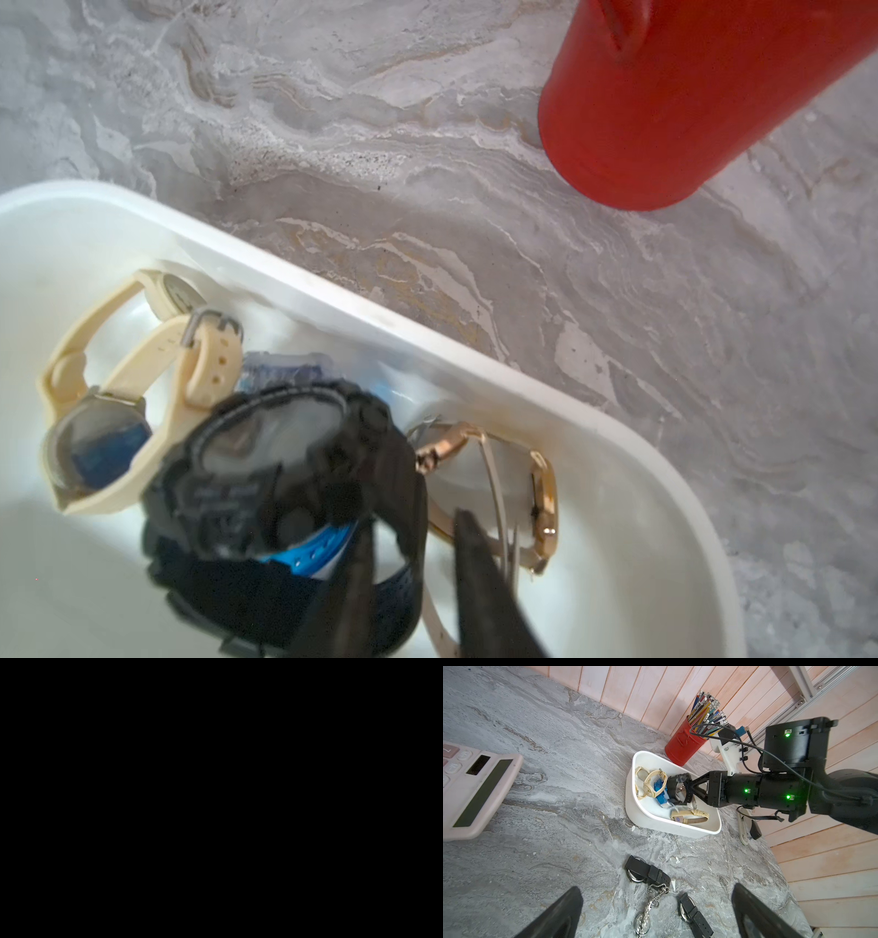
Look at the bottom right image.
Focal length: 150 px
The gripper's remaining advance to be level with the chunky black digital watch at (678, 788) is 0.264 metres.
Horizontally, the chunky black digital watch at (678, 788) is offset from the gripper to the right.
